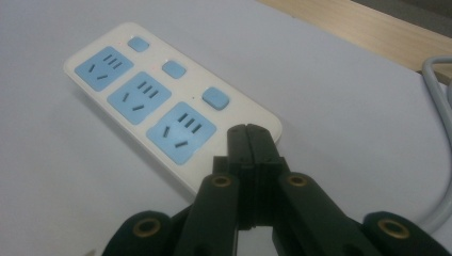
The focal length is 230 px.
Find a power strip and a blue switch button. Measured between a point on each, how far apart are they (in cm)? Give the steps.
Power strip: pixel (176, 107), depth ≈ 15.6 cm
Blue switch button: pixel (215, 98), depth ≈ 15.7 cm
Gap across the image ≈ 2.7 cm
Depth gap = 15.7 - 15.6 = 0.1 cm
Straight-line distance = sqrt(gap across the image^2 + depth gap^2) = sqrt(2.7^2 + 0.1^2) = 2.7 cm
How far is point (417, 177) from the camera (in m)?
0.163
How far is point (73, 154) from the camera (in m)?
0.172
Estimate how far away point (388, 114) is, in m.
0.186
